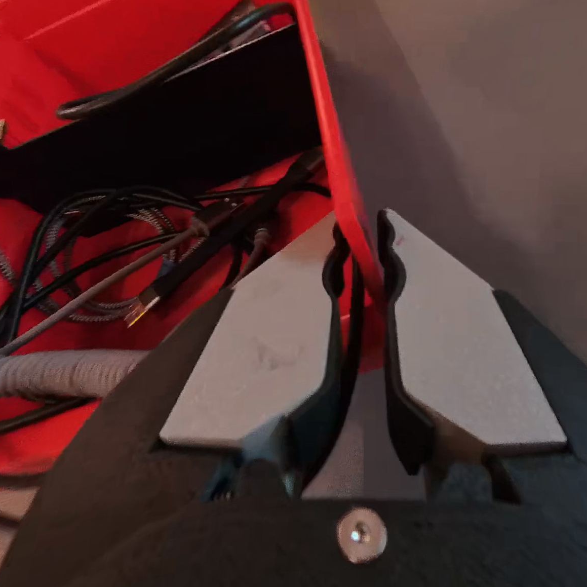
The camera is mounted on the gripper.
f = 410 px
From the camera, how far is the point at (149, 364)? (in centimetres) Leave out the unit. 8.4
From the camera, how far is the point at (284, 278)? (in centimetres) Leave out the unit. 10.0
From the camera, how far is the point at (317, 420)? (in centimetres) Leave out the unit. 7.4
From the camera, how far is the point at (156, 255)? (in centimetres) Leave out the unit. 23.3
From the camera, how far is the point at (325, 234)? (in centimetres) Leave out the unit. 11.3
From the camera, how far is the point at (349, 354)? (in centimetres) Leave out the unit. 12.7
